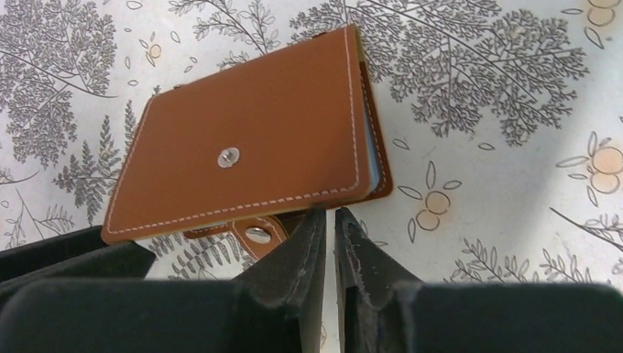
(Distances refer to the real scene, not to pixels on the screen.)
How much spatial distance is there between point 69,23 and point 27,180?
3.82 inches

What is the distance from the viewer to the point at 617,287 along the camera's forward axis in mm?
131

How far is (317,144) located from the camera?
0.442ft

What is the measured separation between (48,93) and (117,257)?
0.155m

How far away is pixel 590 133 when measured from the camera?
13.5 centimetres

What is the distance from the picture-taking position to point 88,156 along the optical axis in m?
0.227

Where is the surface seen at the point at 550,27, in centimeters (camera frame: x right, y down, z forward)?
(8.9, -5.5, 14.1)

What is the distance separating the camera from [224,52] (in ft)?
0.640

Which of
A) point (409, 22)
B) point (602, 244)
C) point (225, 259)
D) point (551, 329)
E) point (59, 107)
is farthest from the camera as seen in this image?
point (59, 107)

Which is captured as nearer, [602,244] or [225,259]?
[602,244]

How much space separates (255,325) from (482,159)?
129 millimetres

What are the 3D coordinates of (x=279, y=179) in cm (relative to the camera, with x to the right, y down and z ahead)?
(-1.0, 0.1, 13.5)

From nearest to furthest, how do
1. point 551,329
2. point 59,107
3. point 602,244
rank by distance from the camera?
point 551,329 < point 602,244 < point 59,107

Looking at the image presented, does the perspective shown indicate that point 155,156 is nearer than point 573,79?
No

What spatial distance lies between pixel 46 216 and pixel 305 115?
18.6 centimetres

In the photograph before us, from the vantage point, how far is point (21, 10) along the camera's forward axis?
0.253 m

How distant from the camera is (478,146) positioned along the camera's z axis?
0.150m

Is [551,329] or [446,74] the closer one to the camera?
[551,329]

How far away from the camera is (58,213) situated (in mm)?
235

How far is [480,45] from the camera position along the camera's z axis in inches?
5.92

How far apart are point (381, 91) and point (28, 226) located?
223mm

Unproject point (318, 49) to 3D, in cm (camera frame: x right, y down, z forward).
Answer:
(0.3, -4.9, 15.0)
